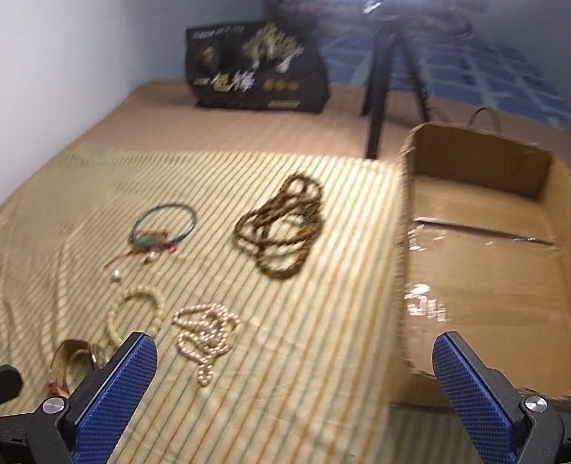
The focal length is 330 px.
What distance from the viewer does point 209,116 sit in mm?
511

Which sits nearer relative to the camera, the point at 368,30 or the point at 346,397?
the point at 346,397

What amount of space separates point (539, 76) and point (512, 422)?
1171mm

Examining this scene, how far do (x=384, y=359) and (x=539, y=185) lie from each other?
10.40 inches

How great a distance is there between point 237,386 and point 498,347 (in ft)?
0.594

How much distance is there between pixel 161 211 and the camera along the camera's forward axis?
33.7 cm

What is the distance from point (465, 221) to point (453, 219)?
0.52 inches

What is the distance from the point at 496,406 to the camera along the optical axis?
2.39 inches

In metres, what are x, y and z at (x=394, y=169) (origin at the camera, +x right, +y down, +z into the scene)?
(0.121, -0.070, 0.349)

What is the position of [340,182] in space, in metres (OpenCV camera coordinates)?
(0.058, -0.053, 0.341)

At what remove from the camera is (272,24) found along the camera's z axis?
1.343 feet

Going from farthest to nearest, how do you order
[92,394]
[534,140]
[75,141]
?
1. [75,141]
2. [534,140]
3. [92,394]

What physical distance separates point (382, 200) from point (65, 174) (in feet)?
1.496

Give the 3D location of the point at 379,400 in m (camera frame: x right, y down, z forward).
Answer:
(0.058, 0.104, 0.179)

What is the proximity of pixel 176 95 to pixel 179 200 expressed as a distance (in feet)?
1.211

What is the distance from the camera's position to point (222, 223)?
0.313 metres

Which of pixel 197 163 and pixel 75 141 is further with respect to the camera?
pixel 75 141

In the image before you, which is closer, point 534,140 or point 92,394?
point 92,394

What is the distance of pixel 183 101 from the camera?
1.885 feet

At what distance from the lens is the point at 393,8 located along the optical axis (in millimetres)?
302

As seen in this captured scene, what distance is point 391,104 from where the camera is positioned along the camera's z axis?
0.492 meters

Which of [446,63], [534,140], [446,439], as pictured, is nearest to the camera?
[446,439]

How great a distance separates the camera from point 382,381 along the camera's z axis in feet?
0.614
